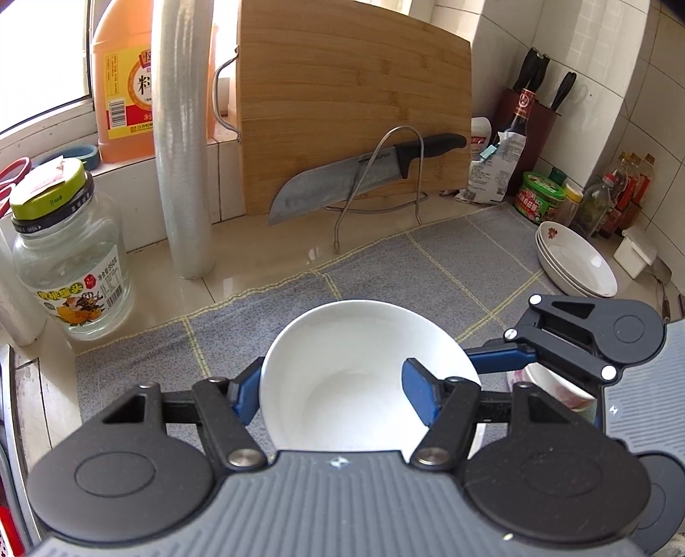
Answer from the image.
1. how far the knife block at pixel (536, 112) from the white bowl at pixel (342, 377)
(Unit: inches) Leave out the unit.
25.3
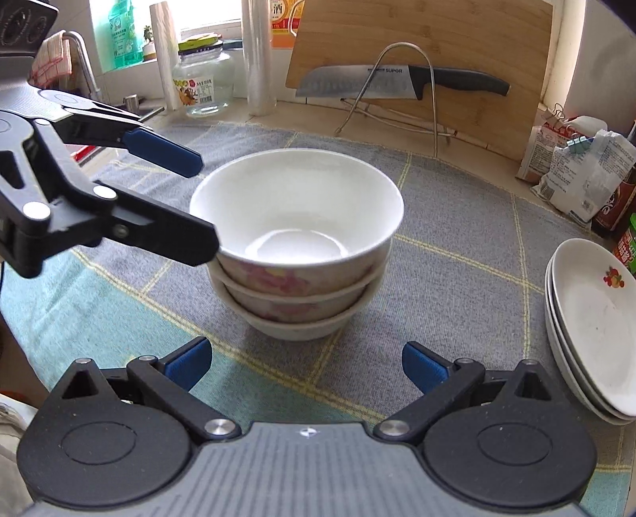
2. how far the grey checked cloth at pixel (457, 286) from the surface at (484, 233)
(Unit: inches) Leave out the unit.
3.4
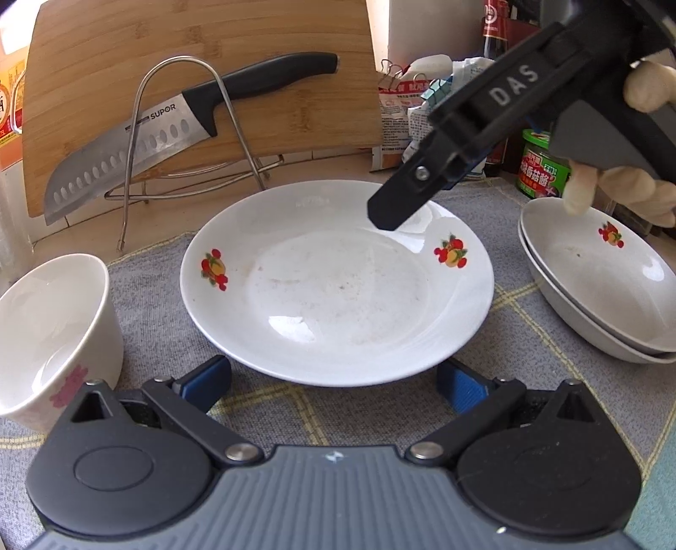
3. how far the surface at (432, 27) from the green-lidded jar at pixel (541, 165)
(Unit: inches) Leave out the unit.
9.4
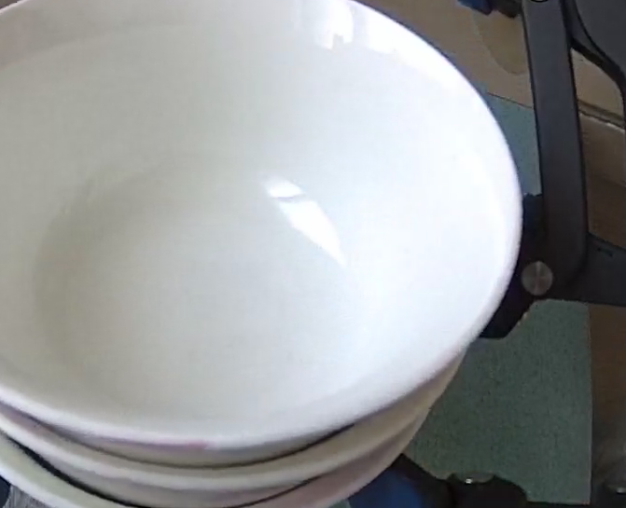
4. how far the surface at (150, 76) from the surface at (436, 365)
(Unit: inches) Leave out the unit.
3.8
